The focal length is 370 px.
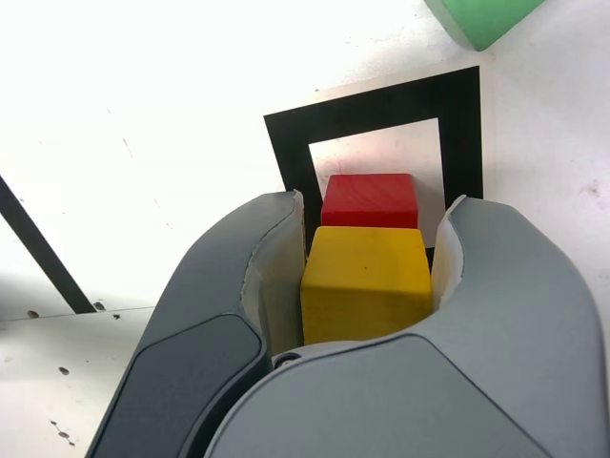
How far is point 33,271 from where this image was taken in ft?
0.861

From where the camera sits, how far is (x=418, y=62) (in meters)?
0.158

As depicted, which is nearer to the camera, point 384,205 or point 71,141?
point 384,205

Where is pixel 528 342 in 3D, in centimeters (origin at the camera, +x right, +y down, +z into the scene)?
(3.6, 1.8, 5.9)

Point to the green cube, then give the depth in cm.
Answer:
[483,16], 11.3 cm

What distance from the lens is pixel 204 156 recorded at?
19.6cm

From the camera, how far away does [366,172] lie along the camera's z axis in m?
0.187

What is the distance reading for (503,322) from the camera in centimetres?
6.3

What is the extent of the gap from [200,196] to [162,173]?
0.024 metres

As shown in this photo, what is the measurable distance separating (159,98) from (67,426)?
36.9cm

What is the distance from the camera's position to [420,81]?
16.1cm

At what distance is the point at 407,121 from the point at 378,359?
137mm

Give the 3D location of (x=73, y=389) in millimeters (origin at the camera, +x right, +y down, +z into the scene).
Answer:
(-208, 146, 336)

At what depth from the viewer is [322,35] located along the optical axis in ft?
0.518

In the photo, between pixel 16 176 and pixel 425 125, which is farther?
pixel 16 176

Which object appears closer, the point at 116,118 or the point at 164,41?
the point at 164,41

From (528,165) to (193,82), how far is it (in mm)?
162

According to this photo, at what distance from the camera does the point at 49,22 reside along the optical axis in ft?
0.564
